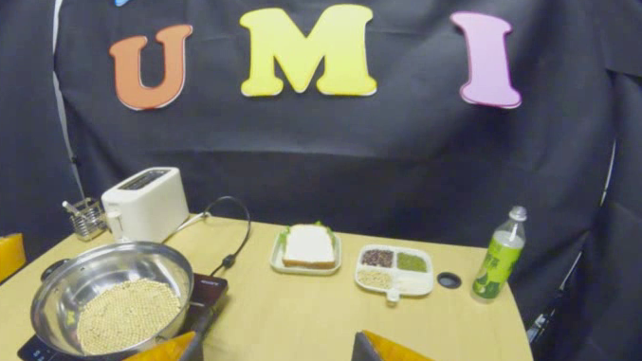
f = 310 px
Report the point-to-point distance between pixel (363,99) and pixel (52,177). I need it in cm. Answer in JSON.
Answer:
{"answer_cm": 108.0}
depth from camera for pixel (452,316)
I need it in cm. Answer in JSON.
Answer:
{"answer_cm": 48.0}
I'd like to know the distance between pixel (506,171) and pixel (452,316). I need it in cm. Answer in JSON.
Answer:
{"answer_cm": 51.7}
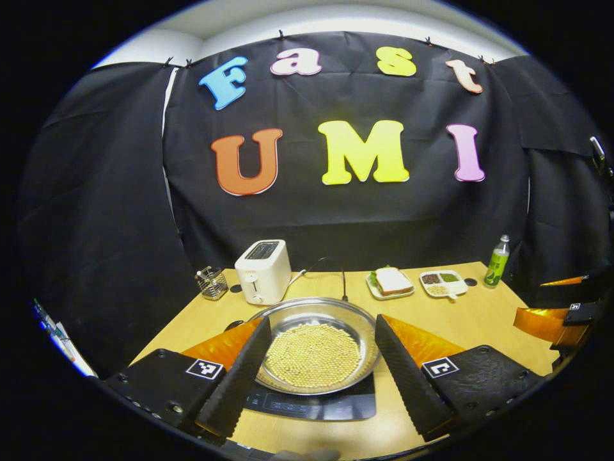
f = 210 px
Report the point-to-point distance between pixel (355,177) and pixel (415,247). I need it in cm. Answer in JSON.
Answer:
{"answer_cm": 40.5}
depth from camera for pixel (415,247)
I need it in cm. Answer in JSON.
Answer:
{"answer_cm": 75.2}
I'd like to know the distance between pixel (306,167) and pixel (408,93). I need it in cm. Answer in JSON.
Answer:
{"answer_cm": 57.3}
